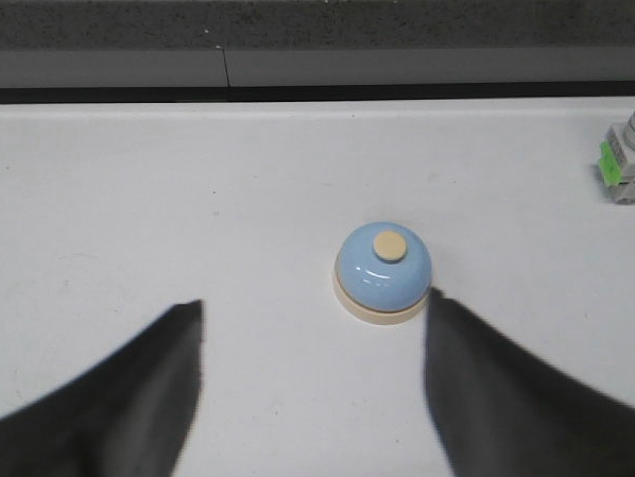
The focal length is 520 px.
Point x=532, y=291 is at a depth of 33.7 centimeters.
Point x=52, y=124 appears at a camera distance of 40.7 centimeters.
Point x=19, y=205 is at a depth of 36.4 centimeters.
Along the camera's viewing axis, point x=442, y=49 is 38.8 centimeters out.
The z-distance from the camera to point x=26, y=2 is 34.5 centimeters.
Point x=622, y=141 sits 34.4 centimeters from the camera.
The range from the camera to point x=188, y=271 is 33.8 centimeters.
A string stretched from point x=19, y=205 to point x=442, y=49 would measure 32.3 centimeters.
